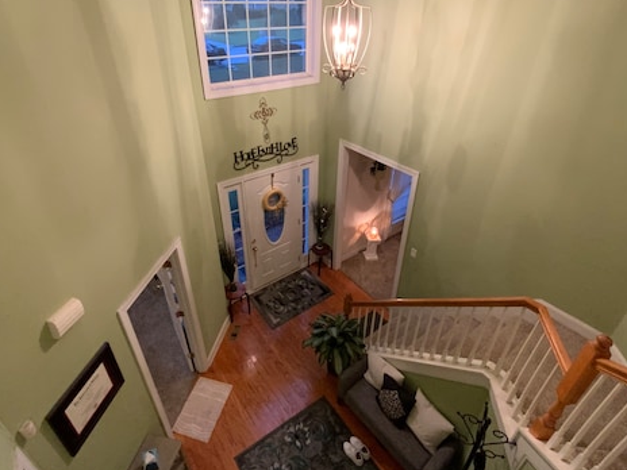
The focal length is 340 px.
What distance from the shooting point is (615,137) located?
105 inches

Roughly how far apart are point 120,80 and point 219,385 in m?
3.85

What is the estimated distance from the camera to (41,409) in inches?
84.9

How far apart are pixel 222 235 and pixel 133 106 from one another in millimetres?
2739

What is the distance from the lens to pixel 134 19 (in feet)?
8.41

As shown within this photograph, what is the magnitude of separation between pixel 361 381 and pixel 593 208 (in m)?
3.03

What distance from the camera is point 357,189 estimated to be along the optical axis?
6.16 m

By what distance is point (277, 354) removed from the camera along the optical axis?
5085 millimetres

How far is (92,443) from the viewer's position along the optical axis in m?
2.69

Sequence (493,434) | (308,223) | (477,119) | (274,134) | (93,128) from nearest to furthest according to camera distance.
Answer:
(93,128)
(493,434)
(477,119)
(274,134)
(308,223)

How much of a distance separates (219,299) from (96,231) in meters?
2.74

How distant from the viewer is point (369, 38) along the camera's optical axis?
165 inches

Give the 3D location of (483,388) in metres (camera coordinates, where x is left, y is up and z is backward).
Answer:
(-1.47, -1.31, -3.12)

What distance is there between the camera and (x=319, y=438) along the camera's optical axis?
419cm

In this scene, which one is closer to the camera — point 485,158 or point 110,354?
point 110,354

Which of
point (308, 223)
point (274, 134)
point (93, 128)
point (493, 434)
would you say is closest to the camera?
point (93, 128)

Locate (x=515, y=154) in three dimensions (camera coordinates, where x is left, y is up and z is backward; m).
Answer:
(-2.00, 0.81, -3.35)

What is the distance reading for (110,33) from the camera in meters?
2.31

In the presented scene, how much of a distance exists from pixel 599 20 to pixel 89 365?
4.56 metres

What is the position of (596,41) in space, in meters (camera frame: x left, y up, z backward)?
(-2.19, 1.51, -2.55)

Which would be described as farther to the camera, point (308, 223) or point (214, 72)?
point (308, 223)

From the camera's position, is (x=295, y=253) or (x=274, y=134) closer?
(x=274, y=134)

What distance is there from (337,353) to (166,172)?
114 inches
